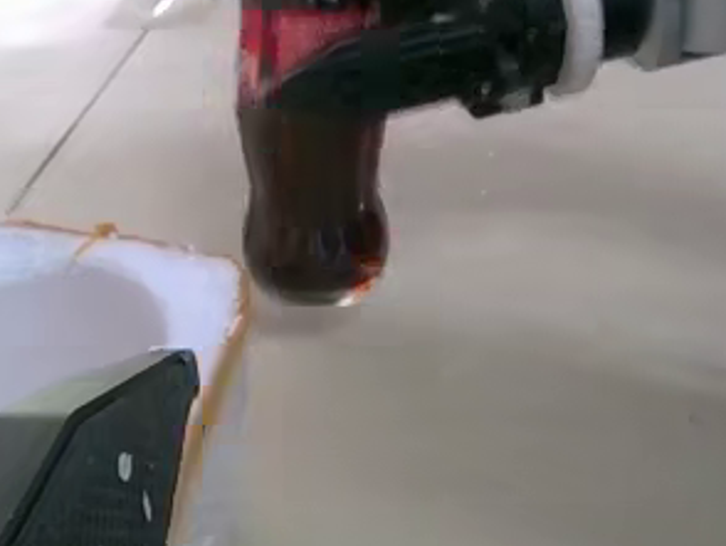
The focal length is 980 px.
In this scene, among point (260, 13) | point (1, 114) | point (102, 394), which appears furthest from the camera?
point (1, 114)

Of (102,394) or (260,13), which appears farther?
(260,13)

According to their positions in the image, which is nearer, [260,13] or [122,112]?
[260,13]

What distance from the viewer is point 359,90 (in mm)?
325

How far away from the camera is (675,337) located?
40.2 cm

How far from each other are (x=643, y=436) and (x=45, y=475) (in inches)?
12.44

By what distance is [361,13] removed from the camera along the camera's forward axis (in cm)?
32.8

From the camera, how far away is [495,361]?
1.275ft

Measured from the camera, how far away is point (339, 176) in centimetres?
35.2

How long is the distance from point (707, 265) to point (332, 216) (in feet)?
0.622

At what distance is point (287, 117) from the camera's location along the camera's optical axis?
1.102 ft

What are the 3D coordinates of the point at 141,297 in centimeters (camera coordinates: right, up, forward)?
(-5.8, -0.7, 26.1)

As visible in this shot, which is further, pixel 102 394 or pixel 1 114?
pixel 1 114

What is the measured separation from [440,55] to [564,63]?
44mm

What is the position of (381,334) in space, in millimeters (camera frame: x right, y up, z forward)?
(8, -25, 402)

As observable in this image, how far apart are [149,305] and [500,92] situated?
0.474ft

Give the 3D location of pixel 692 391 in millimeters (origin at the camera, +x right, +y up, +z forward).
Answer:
(130, -47, 376)

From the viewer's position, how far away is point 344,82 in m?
0.324

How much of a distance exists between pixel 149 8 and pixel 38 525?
25.14 inches

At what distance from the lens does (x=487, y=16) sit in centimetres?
32.2

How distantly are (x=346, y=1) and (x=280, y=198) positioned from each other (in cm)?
7.6

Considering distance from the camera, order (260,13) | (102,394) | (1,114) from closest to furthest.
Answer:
(102,394) < (260,13) < (1,114)

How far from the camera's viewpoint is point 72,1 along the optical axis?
67.3 cm
